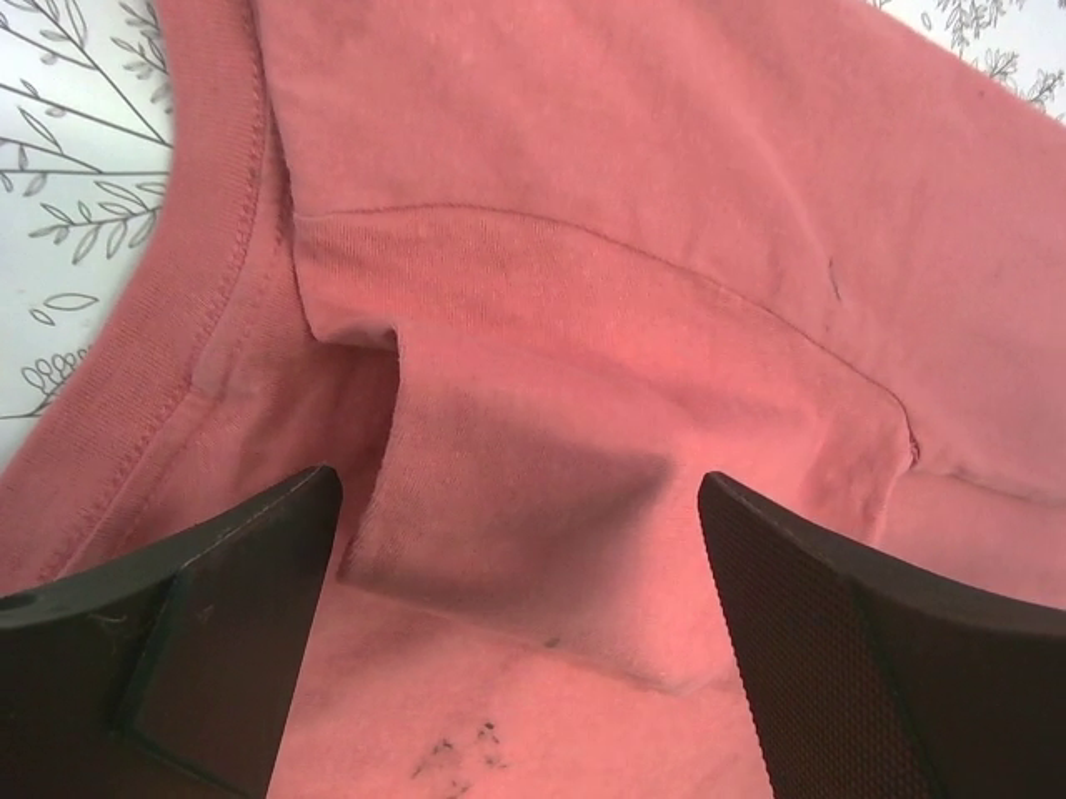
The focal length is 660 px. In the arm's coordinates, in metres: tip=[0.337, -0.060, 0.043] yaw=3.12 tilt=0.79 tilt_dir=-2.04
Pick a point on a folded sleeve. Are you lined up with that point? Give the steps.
Folded sleeve: at (550, 483)
Going straight down, the gripper lands at: (508, 480)
Error right in the image: about 0.011 m
Error up in the image: about -0.002 m
Image right, in the arm's axes = (cos(yaw), sin(yaw)) = (cos(3.12), sin(3.12)) = (-1.000, 0.022)
Image up, in the arm's axes = (-sin(yaw), cos(yaw)) = (-0.022, -1.000)
Move = error right * image right + error up * image up = 0.011 * (-1.000, 0.022) + (-0.002) * (-0.022, -1.000) = (-0.011, 0.002) m
New position = tip + move = (0.337, -0.060) + (-0.011, 0.002) = (0.326, -0.058) m
Length of the move = sqrt((-0.011)^2 + 0.002^2) = 0.011 m
Lined up (within 0.02 m)? 0.011 < 0.02, so yes
